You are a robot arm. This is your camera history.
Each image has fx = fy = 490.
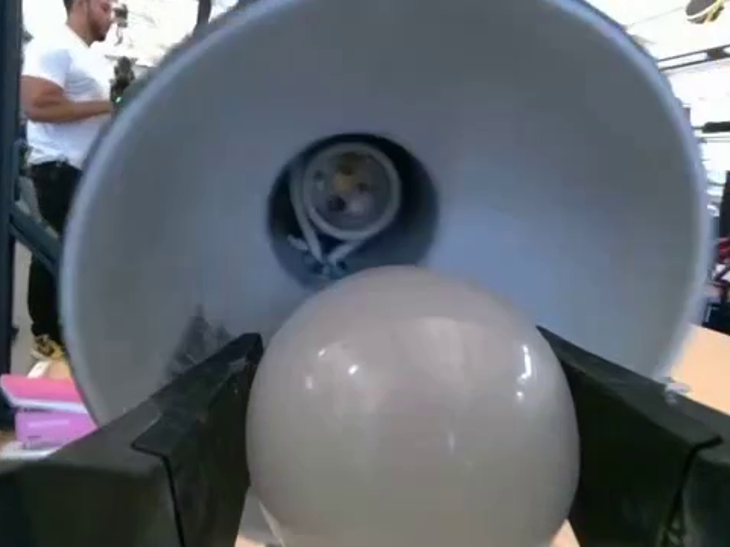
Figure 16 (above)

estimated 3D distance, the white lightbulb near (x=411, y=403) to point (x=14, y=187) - 52.2 centimetres
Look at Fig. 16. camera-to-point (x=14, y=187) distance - 45.4 centimetres
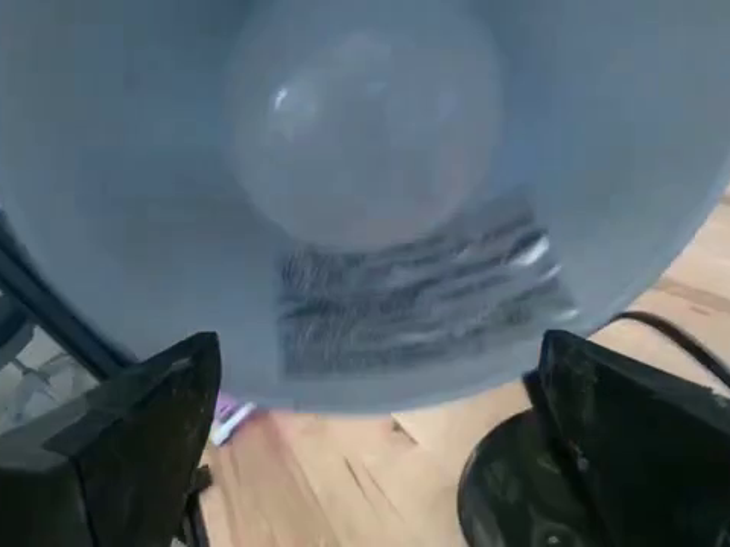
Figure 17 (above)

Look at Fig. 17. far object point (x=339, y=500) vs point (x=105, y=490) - Point (x=339, y=500)
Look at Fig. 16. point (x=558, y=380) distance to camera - 8.4 centimetres
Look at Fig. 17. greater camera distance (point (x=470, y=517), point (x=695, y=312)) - Point (x=695, y=312)
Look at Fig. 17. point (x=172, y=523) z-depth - 8.3 centimetres
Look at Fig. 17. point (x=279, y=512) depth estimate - 40.5 centimetres
